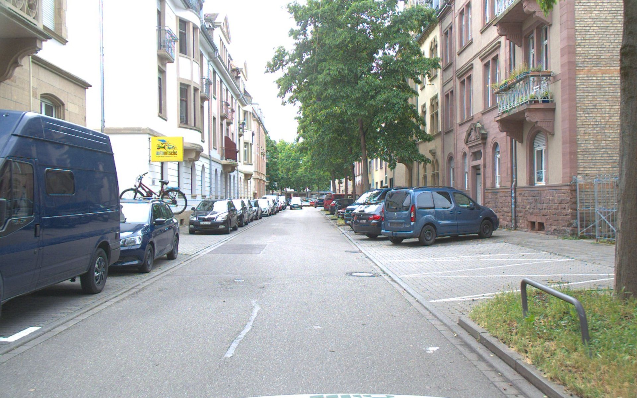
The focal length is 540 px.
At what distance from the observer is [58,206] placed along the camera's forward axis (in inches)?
278

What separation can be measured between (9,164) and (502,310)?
19.2 ft

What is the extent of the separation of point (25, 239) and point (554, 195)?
1651cm

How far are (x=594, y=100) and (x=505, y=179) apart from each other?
18.7 feet

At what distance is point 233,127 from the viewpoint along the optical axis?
49528 mm

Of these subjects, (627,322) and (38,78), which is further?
(38,78)

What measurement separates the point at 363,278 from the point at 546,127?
10665 millimetres

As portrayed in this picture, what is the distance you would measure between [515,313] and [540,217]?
14288 millimetres

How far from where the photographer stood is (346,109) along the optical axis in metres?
29.6

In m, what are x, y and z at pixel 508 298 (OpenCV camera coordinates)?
(2.50, 1.33, 7.24)

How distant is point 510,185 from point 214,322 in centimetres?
1744

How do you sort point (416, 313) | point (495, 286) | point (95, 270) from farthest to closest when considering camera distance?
point (495, 286) → point (95, 270) → point (416, 313)

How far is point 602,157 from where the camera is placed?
17.2m

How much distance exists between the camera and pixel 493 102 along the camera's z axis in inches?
939

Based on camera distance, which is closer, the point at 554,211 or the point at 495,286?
the point at 495,286

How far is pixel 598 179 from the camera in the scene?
56.4 feet

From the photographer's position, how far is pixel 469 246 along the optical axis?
53.8 feet

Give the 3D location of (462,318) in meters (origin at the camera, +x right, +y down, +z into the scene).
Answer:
(1.78, 1.49, 6.84)

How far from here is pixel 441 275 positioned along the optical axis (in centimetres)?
1112

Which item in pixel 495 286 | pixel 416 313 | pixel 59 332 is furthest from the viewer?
pixel 495 286

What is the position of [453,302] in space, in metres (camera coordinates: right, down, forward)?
(1.97, 1.56, 8.17)

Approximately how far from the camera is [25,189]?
668 centimetres

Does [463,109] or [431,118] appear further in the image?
[431,118]
